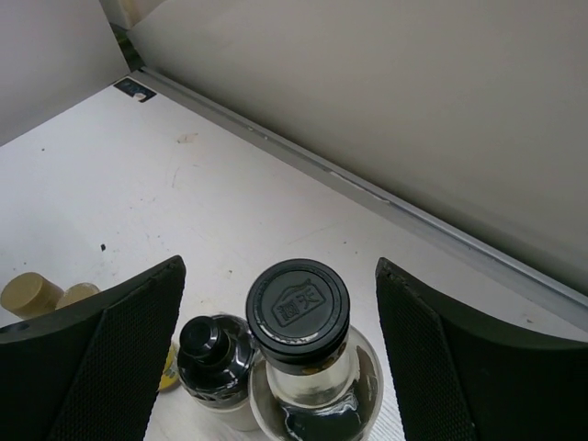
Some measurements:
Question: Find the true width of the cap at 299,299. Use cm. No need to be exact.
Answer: 3 cm.

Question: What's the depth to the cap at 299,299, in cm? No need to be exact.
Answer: 11 cm.

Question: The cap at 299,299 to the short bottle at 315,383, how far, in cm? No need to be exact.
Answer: 4 cm.

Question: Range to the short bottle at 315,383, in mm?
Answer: 129 mm.

